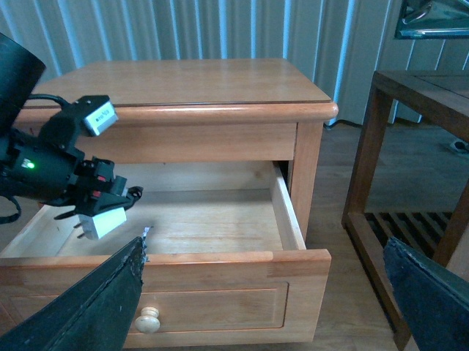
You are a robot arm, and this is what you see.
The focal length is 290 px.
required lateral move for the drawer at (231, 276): left
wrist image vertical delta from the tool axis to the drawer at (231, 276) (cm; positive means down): 15.7
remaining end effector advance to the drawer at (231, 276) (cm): 12.5
